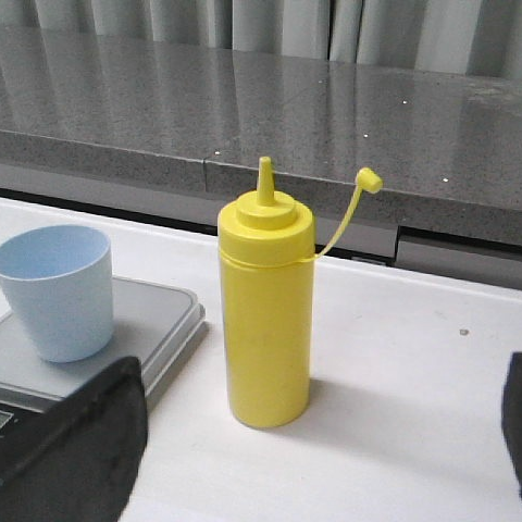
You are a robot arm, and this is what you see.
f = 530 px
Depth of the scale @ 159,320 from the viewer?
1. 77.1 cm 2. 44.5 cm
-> 2.
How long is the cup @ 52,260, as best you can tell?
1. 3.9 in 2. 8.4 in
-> 1.
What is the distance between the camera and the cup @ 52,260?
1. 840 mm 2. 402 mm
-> 2.
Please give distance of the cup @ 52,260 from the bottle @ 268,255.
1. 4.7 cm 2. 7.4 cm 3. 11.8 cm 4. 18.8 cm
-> 4.
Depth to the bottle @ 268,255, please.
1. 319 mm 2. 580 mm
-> 1.
